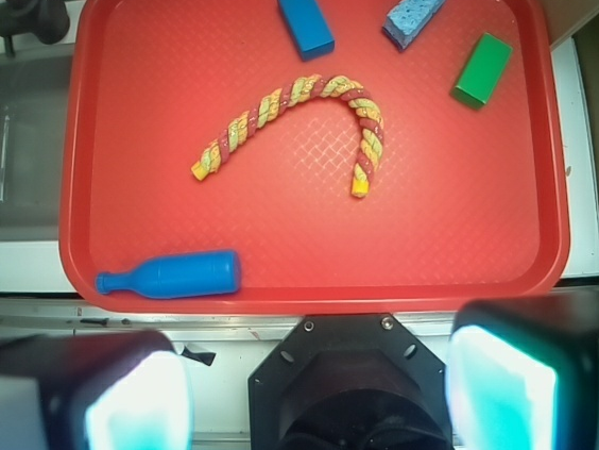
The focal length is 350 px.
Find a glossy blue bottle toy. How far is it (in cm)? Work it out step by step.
Location: (175, 276)
Opposite edges: (166, 256), (169, 298)
Size in pixels = √((169 - 166)² + (298 - 256)²) = 42 px
True size ≈ 3.2 cm
Distance = focal length · true size / size in pixels = 350 · 3.2 / 42 = 26.7 cm
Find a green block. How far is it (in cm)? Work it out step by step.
Location: (482, 70)
Opposite edges: (467, 63), (498, 80)
Size in pixels = √((498 - 467)² + (80 - 63)²) = 35 px
True size ≈ 3.1 cm
Distance = focal length · true size / size in pixels = 350 · 3.1 / 35 = 31.0 cm
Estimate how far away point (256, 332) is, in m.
0.28
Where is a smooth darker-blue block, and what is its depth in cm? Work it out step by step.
Location: (305, 21)
Opposite edges: (289, 29), (322, 14)
Size in pixels = √((322 - 289)² + (29 - 14)²) = 36 px
True size ≈ 3.1 cm
Distance = focal length · true size / size in pixels = 350 · 3.1 / 36 = 30.1 cm
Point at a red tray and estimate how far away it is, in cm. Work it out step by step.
Location: (318, 297)
Opposite edges: (67, 135), (560, 135)
Size in pixels = 560 - 67 = 493 px
True size ≈ 41.1 cm
Distance = focal length · true size / size in pixels = 350 · 41.1 / 493 = 29.2 cm
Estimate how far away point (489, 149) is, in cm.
29.7
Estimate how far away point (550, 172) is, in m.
0.28
